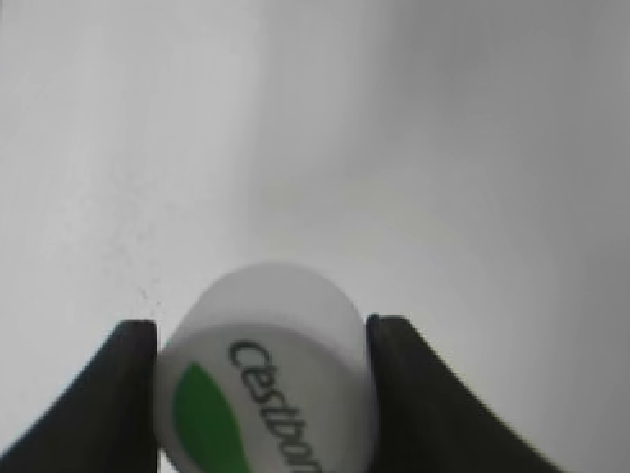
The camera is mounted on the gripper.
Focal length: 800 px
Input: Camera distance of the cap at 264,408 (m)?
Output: About 0.097 meters.
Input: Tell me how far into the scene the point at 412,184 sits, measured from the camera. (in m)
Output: The depth is 0.180 meters.
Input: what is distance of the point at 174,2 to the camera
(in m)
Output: It's 0.176 meters away.
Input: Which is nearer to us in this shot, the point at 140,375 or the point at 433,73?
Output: The point at 140,375.
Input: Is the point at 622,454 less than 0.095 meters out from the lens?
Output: No
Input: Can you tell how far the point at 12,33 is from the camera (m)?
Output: About 0.180 meters.
